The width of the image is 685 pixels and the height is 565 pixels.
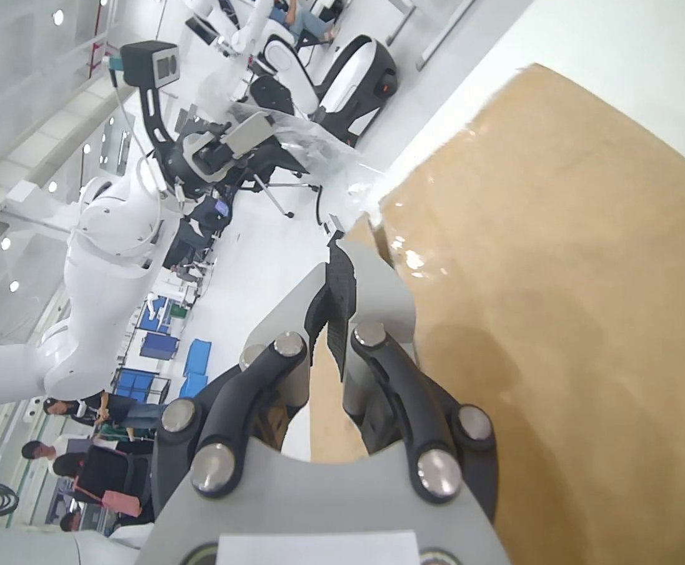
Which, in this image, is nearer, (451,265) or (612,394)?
(612,394)

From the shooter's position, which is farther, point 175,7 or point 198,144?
point 175,7

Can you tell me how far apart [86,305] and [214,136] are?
12.05 inches

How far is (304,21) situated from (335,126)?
8.120 feet

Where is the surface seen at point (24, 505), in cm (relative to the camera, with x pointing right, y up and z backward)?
(-505.3, -359.3, -425.0)

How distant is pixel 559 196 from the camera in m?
0.113

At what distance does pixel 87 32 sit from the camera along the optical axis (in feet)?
16.062

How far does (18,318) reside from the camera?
474.2cm

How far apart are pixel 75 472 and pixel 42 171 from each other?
5.266 meters

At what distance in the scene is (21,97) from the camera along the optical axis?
4270 mm

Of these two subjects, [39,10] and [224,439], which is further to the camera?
[39,10]

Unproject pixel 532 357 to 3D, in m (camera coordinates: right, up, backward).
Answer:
(0.066, -0.026, -0.106)

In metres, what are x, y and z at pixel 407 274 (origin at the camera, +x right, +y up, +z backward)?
(0.036, 0.005, -0.174)

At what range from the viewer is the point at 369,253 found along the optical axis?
4.61 inches

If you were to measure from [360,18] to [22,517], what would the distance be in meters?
8.408

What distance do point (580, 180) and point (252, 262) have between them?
3398 mm

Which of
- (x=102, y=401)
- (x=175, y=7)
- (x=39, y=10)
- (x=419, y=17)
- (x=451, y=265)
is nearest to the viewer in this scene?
(x=451, y=265)

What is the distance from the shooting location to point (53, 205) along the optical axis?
4746 mm

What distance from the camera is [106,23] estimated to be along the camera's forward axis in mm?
4989

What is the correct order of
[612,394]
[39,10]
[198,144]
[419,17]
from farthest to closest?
[39,10] > [419,17] > [198,144] > [612,394]

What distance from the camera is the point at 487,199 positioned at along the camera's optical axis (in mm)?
141

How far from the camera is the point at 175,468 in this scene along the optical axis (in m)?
0.062

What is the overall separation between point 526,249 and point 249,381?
0.112 m
